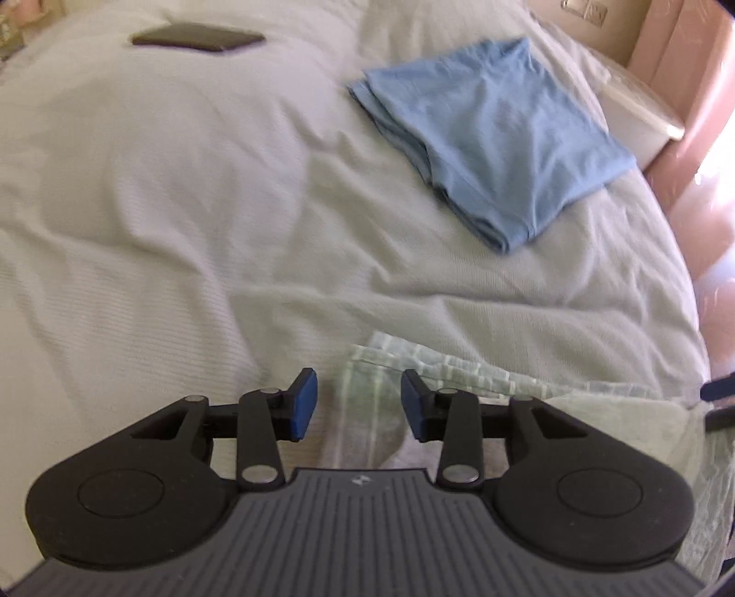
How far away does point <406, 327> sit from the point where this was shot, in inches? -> Point <406, 327> sits 7.2 in from the camera.
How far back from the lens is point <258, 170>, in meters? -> The camera sees point <258, 170> at a depth of 0.219 m.
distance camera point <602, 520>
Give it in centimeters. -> Relative to the camera, point <602, 520> sits at a depth of 4.0 cm.
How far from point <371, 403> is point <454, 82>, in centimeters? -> A straight line from point <454, 82> to point <371, 403> would be 32.0 cm long.
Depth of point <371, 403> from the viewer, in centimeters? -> In camera coordinates, point <371, 403> has a depth of 15.7 cm.
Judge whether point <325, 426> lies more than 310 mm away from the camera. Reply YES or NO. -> NO
